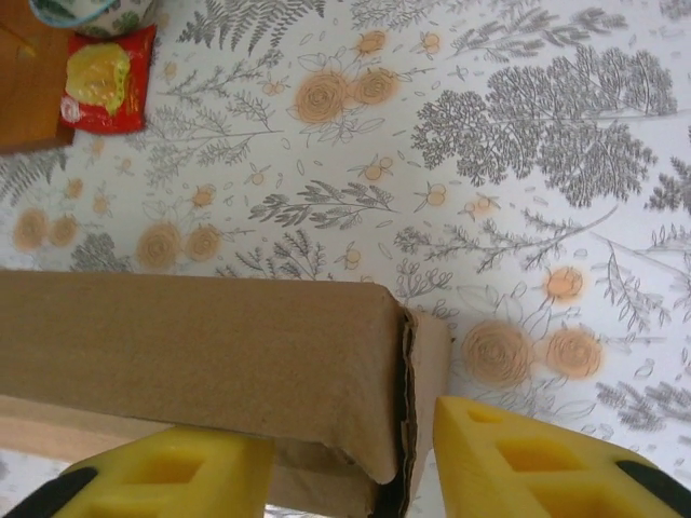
Depth aside, aligning with the red snack packet at column 104, row 97 needs a move of 8.4 in left and 1.8 in up.
The image puts the bowl at column 97, row 18 at a depth of 13.5 in.
Using the gripper's own axes, the move from the fingertips to the box at column 322, row 367 is 0.2 in left, 0.8 in up and 0.3 in back.
